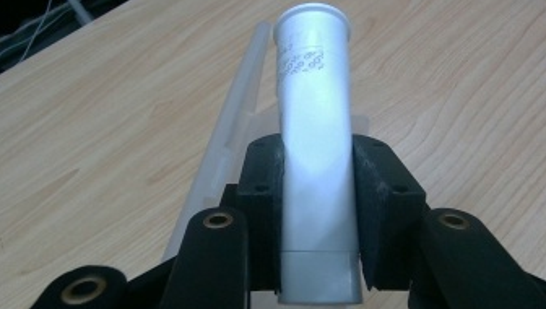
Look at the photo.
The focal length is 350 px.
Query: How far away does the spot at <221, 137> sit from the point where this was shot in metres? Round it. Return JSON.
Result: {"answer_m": 0.13}
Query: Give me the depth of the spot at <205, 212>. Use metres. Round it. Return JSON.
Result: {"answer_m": 0.08}
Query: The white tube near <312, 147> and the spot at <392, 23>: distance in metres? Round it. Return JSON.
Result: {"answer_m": 0.22}
